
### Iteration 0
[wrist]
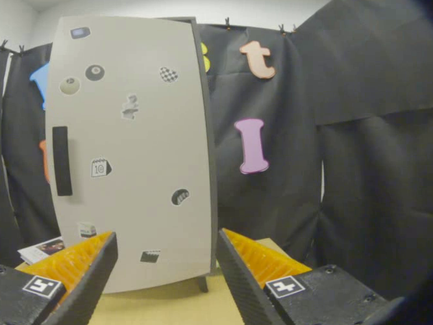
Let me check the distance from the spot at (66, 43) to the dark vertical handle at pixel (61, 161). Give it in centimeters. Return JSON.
{"estimate_cm": 28.5}
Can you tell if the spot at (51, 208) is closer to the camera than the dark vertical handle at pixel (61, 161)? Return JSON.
{"estimate": false}

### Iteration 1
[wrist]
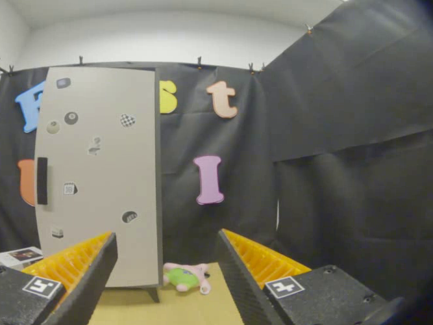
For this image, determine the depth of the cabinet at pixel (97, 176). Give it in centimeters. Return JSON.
{"estimate_cm": 51.1}
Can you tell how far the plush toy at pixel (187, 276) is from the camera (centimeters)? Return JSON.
{"estimate_cm": 67.1}
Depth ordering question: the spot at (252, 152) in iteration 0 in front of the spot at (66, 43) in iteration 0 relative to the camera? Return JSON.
{"estimate": false}
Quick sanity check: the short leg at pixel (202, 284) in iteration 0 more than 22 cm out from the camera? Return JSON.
{"estimate": true}
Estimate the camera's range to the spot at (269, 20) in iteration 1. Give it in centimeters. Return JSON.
{"estimate_cm": 174.1}
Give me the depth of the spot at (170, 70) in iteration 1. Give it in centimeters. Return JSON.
{"estimate_cm": 116.5}
